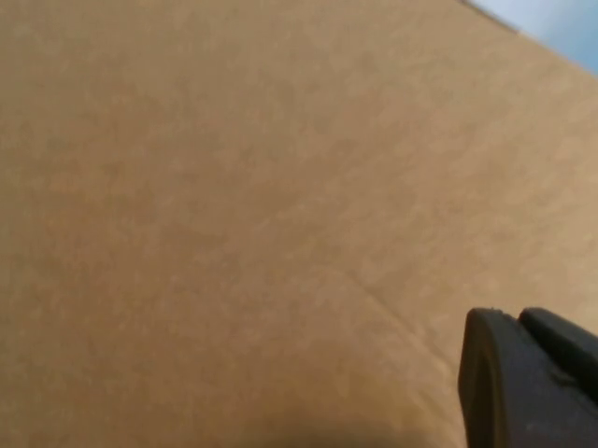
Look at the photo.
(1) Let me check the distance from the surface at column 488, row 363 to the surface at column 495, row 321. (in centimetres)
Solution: 1.3 centimeters
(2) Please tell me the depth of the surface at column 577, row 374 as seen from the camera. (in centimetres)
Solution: 9.0 centimeters
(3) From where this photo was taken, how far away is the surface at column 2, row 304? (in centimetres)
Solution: 16.4 centimeters
